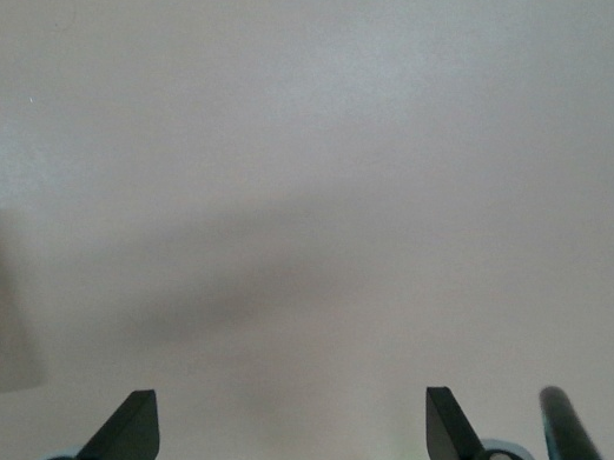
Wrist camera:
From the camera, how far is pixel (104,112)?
Depth: 0.570 metres.
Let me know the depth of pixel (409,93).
Estimated at 0.557 metres.
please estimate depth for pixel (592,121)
Its depth is about 0.559 metres.
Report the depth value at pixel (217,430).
Pixel (217,430) sits about 0.660 metres away.
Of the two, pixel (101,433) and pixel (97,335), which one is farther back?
Pixel (97,335) is further.
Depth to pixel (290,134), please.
About 0.571 metres from the camera.
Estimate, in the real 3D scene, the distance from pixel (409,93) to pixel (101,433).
Roughly 0.521 metres.
